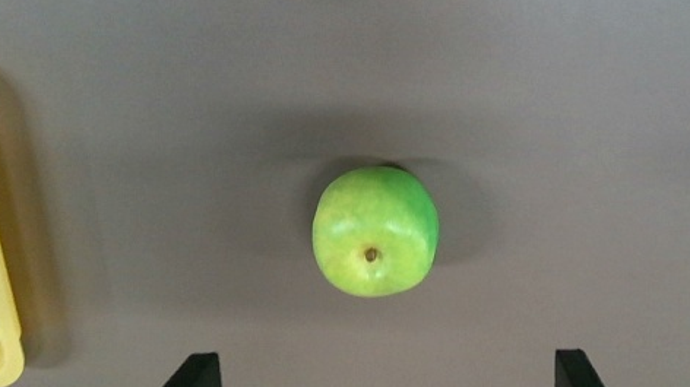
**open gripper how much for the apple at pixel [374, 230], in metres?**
About 0.077 metres.

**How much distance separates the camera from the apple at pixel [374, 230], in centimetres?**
Somewhere near 32.8 centimetres.

